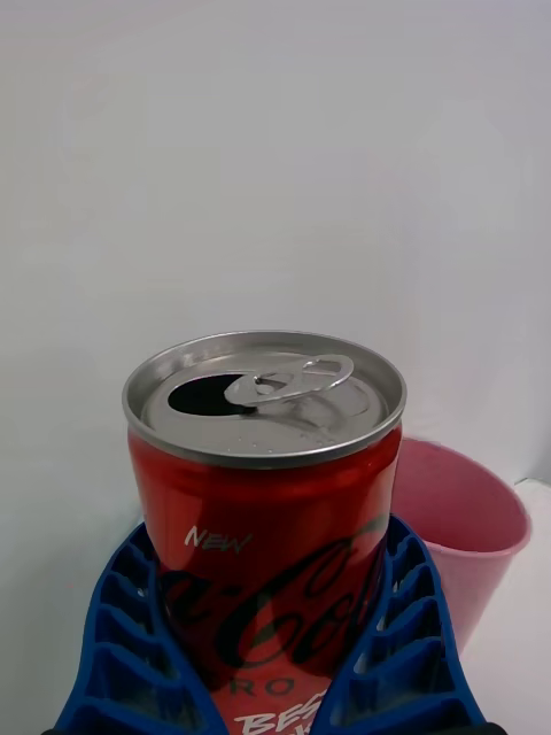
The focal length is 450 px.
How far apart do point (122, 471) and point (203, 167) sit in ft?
0.61

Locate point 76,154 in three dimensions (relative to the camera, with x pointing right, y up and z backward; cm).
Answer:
(-8.8, 9.5, -19.8)

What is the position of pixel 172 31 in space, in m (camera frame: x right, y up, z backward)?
(-0.045, 0.152, -0.201)

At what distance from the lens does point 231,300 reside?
0.915ft

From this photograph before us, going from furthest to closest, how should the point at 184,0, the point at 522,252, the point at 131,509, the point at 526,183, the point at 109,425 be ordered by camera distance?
the point at 522,252 → the point at 526,183 → the point at 131,509 → the point at 109,425 → the point at 184,0

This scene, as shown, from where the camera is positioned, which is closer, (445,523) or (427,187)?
(427,187)

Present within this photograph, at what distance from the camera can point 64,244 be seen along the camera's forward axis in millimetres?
211

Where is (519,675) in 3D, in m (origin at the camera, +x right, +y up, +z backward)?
(0.265, -0.330, -0.483)

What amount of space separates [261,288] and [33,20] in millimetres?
166

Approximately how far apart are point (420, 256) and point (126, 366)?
25.1 cm

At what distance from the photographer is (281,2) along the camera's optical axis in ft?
0.73

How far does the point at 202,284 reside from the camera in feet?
0.86

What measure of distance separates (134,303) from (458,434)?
46.4 cm

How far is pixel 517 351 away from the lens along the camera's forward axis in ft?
1.87

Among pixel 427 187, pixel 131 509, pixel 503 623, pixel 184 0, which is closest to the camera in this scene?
pixel 184 0

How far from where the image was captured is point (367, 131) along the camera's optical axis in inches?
11.27

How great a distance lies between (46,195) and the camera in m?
0.20

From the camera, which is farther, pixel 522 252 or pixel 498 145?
pixel 522 252

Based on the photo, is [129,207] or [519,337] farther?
[519,337]

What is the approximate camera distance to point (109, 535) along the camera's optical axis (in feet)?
0.99

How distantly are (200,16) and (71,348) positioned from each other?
0.17 metres

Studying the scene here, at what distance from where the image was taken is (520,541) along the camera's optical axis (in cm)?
34.2

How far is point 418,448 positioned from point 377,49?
1.106ft
